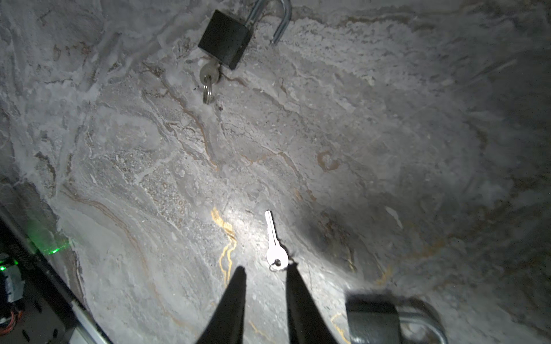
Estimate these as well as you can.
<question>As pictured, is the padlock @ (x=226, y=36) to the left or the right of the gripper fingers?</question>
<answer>left</answer>
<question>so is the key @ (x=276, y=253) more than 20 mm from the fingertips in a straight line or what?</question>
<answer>yes</answer>
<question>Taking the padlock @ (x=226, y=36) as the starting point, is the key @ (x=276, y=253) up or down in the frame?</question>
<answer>down</answer>
